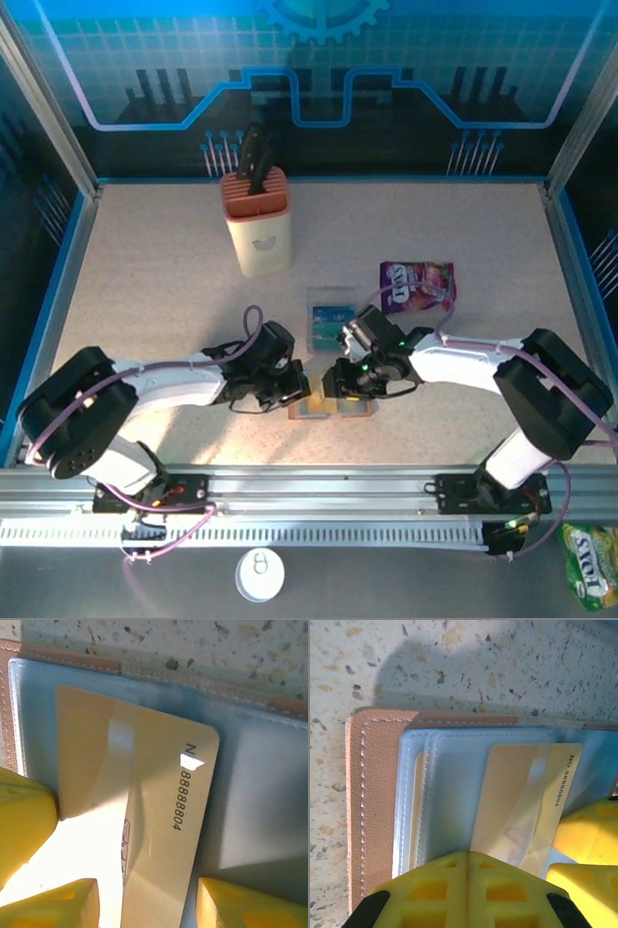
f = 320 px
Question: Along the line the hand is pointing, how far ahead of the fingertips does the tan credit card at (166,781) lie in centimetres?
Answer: 1.1 cm

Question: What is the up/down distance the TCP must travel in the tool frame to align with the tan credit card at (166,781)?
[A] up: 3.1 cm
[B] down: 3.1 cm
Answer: A

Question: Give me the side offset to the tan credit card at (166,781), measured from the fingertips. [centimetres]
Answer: right: 0.5 cm

